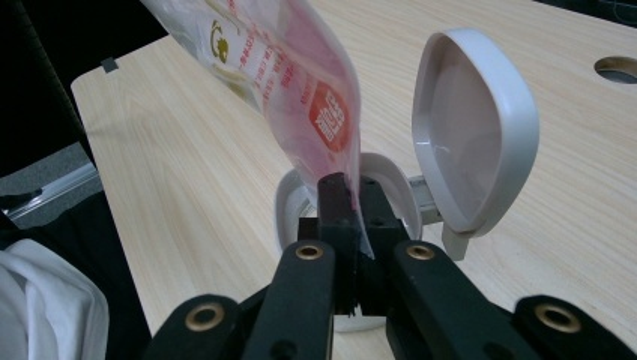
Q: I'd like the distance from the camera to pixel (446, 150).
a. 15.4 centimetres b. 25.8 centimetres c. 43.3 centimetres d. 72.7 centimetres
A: a
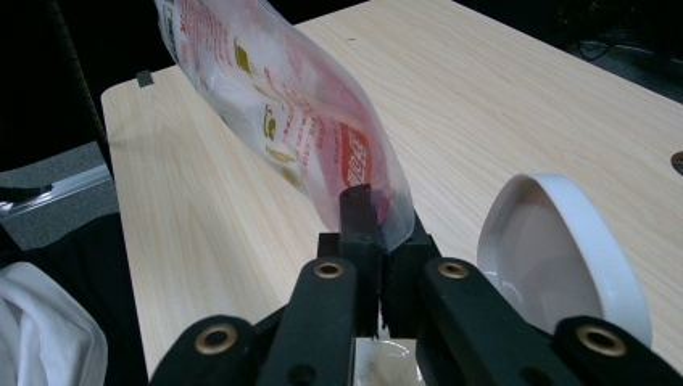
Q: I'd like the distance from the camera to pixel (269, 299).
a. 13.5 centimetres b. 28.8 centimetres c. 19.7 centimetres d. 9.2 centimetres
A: b
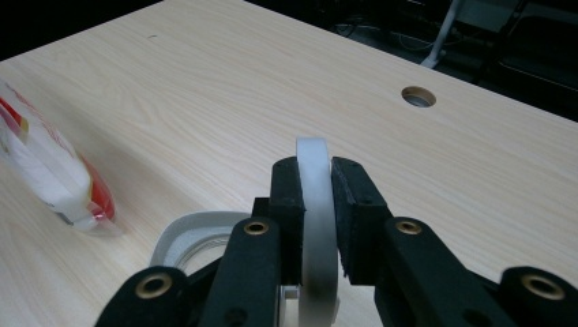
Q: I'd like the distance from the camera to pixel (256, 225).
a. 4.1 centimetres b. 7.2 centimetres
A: b
